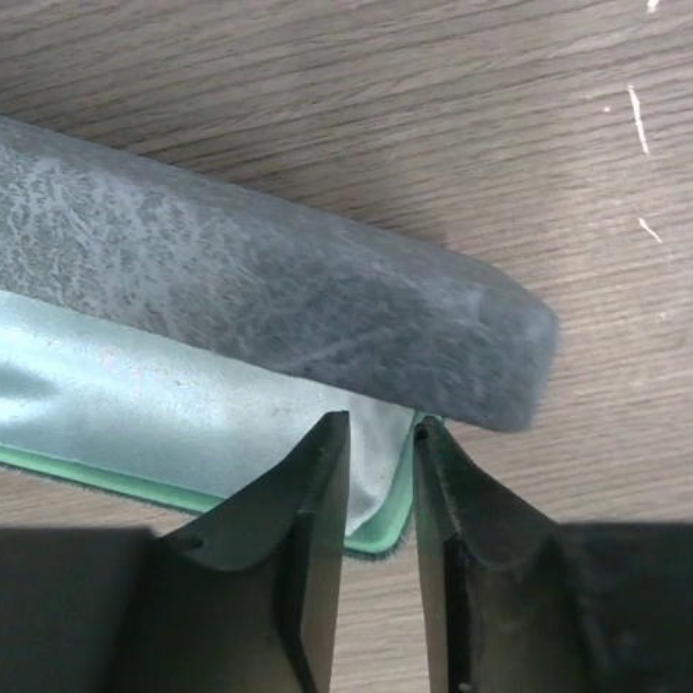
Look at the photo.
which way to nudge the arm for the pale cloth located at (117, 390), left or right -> left
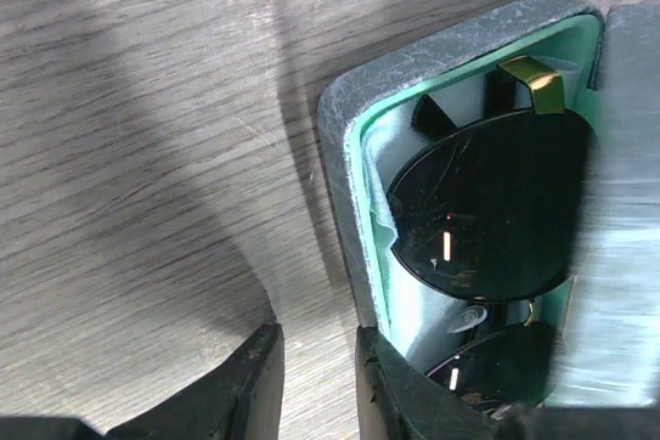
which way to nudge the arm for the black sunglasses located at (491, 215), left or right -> right
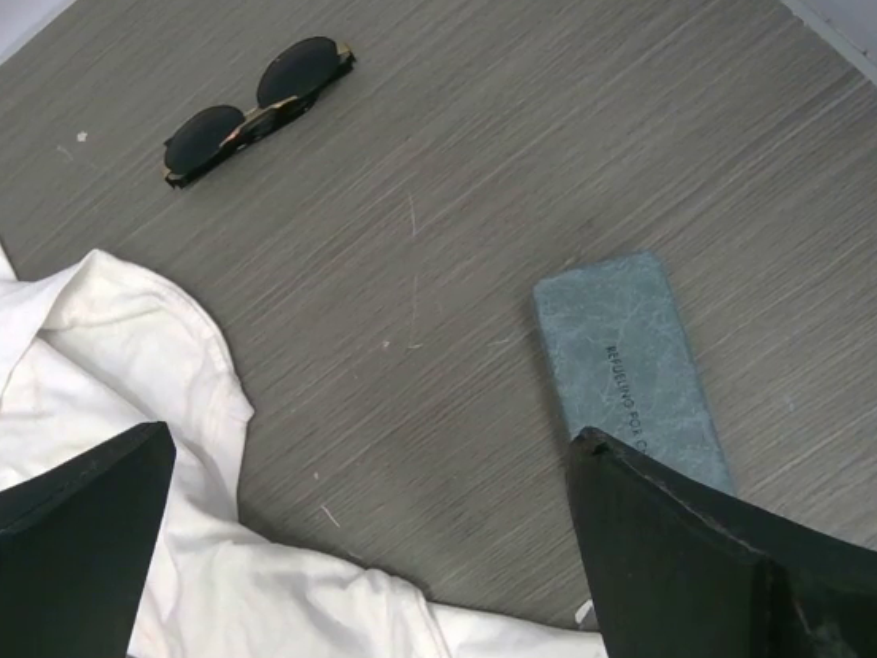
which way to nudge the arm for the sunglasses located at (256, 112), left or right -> left
